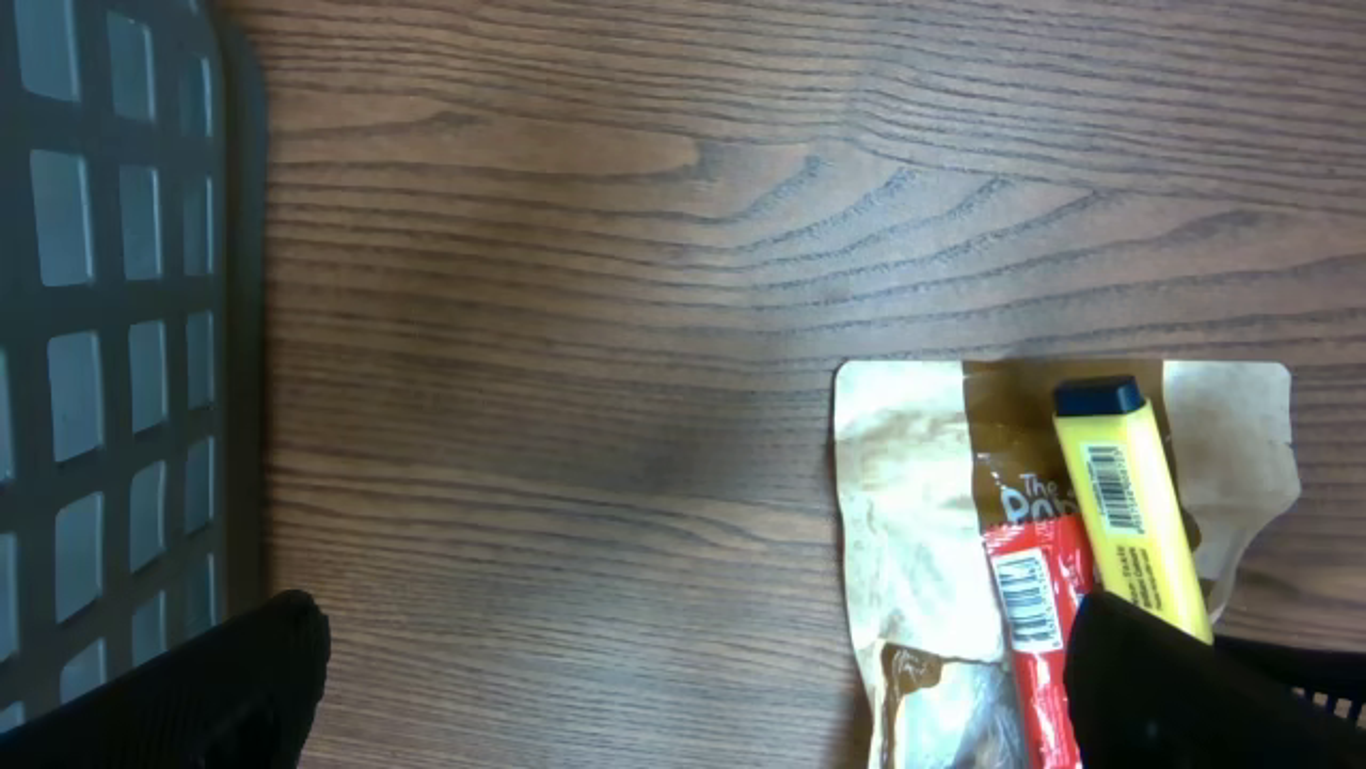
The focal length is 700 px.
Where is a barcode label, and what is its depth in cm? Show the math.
Position in the image: (1106, 462)
Endpoints: (1102, 445), (1124, 532)
Size in pixels = √((1124 - 1102)² + (532 - 445)²) = 90 px
Actual size ≈ 2.7 cm
Depth = focal length · actual size / size in pixels = 700 · 2.7 / 90 = 21.0 cm
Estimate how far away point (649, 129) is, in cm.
22.8
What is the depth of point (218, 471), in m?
0.205
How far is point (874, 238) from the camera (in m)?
0.233
